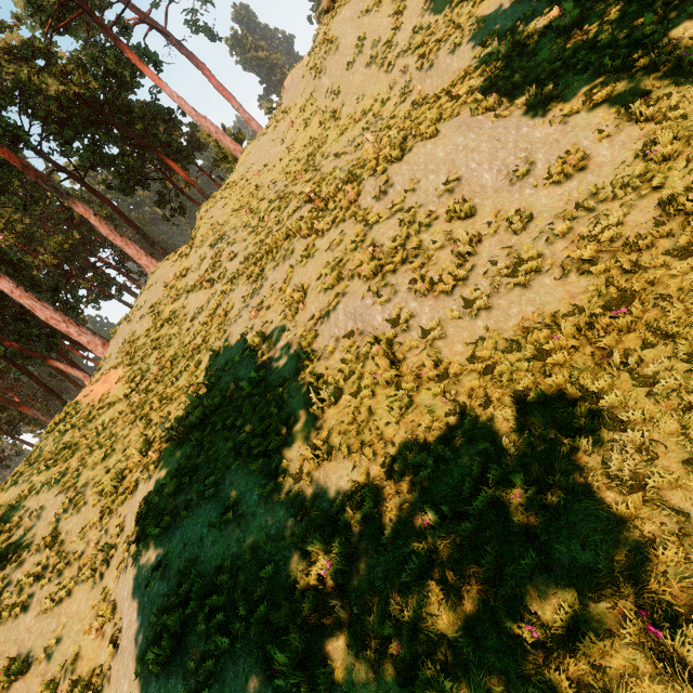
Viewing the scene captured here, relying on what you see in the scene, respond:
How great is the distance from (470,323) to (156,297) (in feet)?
60.9

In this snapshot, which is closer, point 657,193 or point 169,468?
point 657,193

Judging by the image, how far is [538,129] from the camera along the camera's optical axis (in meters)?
7.68

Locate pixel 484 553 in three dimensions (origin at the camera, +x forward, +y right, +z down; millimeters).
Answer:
(4156, 1656, 2487)

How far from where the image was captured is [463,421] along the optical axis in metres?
5.31

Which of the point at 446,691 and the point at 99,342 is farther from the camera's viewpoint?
the point at 99,342

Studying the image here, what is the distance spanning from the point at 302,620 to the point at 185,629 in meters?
2.56

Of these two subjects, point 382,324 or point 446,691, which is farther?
point 382,324

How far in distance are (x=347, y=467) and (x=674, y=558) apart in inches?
158

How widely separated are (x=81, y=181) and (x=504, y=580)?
38.7m

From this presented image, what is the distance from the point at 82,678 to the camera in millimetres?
7422

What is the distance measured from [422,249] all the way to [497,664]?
272 inches

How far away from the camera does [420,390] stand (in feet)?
19.9

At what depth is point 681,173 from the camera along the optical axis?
18.1 feet

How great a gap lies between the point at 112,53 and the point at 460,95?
3093cm

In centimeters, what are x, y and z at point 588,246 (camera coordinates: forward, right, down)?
(575, 402, -166)

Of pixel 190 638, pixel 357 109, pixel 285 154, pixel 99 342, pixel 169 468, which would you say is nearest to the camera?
pixel 190 638

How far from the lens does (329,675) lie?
13.7 feet

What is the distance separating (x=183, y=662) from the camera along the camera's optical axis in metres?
5.45

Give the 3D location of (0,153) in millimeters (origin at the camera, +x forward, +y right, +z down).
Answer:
(19359, -19329, -10799)

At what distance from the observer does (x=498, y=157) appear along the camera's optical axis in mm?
7816

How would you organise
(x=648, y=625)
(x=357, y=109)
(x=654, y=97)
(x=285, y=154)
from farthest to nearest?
1. (x=285, y=154)
2. (x=357, y=109)
3. (x=654, y=97)
4. (x=648, y=625)

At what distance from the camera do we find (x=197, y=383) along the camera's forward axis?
1135 cm
